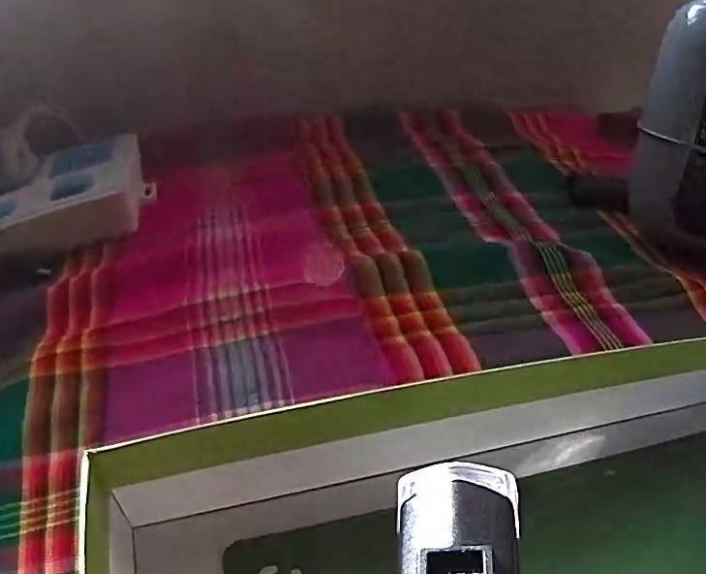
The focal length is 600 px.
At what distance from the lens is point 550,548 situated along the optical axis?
0.143 meters

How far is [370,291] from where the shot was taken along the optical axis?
232 millimetres

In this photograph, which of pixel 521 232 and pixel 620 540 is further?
pixel 521 232

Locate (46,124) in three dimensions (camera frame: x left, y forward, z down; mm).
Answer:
(179, 310, -104)

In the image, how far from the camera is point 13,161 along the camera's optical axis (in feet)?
0.901

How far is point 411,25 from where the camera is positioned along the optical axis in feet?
1.172

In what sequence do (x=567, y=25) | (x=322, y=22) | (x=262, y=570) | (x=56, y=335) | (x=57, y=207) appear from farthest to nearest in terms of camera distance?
(x=567, y=25) → (x=322, y=22) → (x=57, y=207) → (x=56, y=335) → (x=262, y=570)

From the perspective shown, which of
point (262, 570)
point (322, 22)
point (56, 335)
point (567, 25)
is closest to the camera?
point (262, 570)

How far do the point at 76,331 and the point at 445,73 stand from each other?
11.00 inches

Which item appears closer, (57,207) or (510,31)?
(57,207)

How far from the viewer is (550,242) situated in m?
0.267

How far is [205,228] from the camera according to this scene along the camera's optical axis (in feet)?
0.901

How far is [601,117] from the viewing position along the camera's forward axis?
40.7 cm

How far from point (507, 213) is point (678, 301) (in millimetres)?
93

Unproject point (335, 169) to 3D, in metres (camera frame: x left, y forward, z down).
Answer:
(0.011, 0.320, -0.064)

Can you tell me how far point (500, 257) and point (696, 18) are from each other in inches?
5.61

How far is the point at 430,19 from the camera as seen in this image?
35.7cm

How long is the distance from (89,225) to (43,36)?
143mm

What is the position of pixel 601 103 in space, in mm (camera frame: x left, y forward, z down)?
(-177, 411, -148)

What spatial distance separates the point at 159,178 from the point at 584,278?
0.227m

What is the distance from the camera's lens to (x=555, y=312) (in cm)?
22.8

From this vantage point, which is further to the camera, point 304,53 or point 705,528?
point 304,53

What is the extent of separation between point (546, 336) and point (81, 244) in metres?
0.210
